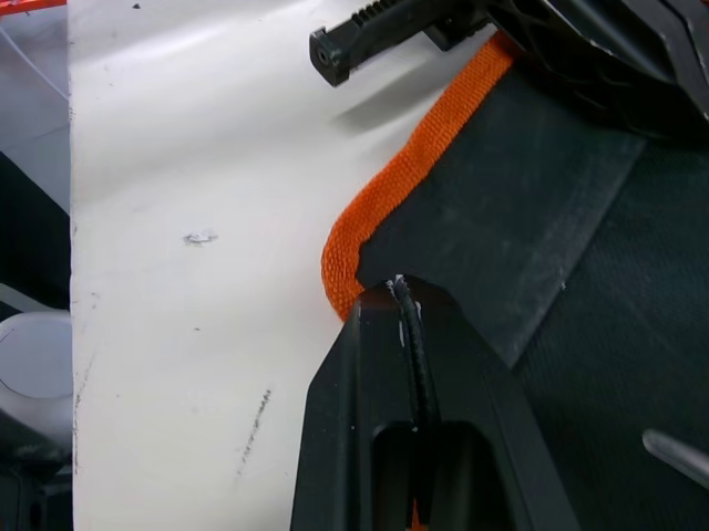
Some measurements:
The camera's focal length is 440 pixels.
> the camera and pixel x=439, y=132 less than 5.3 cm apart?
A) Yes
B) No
B) No
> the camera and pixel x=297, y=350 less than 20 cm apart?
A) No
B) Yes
B) Yes
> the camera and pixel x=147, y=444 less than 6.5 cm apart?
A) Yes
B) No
B) No
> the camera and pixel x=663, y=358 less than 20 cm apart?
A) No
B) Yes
B) Yes
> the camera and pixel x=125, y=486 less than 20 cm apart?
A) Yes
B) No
A) Yes
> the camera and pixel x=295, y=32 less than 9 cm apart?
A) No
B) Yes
A) No
